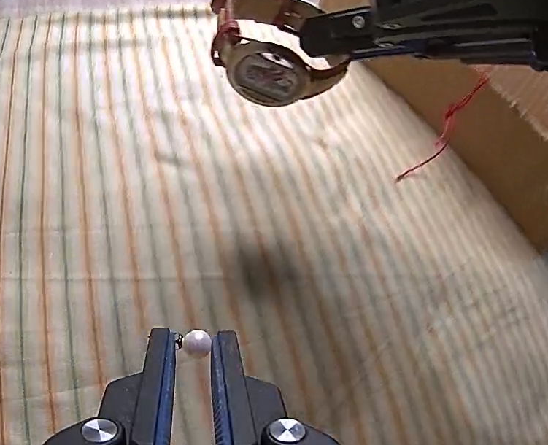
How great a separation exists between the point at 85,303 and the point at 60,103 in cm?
12.1

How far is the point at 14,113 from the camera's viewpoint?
203 millimetres

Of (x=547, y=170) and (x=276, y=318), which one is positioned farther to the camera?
(x=547, y=170)

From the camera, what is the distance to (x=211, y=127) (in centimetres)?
23.7

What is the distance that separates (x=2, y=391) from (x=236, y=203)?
0.13 metres

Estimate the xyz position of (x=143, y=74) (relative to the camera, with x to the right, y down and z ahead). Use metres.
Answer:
(-0.075, -0.088, 0.249)

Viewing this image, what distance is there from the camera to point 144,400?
81 mm

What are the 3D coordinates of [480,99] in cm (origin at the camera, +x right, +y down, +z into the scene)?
(13.3, -7.6, 25.7)

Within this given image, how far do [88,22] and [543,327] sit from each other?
35.0 centimetres

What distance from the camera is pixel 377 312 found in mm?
200

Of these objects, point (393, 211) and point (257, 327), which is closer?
point (257, 327)

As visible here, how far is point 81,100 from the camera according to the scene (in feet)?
0.73

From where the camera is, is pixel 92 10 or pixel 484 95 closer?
pixel 484 95

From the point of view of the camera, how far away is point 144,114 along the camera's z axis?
230 millimetres

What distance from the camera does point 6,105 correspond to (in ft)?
0.67

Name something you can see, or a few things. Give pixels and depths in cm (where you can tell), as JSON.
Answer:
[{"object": "cardboard box", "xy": [479, 120], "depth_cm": 26.6}, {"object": "watch", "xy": [264, 60], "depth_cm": 16.4}, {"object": "small white pearl earring", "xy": [196, 344]}]

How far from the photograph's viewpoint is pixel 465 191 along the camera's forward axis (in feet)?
0.90

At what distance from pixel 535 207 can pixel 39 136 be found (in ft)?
0.97
